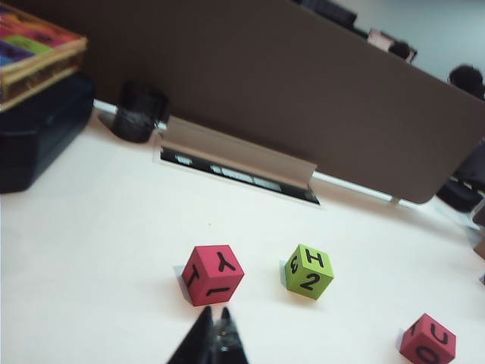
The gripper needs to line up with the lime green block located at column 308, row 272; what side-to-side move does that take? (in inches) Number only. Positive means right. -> +3.6
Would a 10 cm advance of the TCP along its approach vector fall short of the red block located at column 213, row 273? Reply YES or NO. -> YES
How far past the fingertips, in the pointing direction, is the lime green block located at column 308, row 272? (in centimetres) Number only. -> 29.9
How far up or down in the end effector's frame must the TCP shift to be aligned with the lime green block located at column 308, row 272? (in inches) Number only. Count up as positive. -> -10.5
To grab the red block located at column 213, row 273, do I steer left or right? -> left
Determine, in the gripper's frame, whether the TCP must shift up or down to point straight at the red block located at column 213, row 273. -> down
